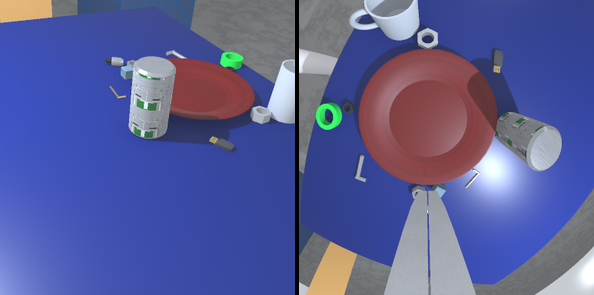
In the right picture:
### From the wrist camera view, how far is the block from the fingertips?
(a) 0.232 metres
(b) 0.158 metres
a

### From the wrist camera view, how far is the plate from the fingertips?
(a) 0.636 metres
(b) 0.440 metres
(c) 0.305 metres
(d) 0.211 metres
d

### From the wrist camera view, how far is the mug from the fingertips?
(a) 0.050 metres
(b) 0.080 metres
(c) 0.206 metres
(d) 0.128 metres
c

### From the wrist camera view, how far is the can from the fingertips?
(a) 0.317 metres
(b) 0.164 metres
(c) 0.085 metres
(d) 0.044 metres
b

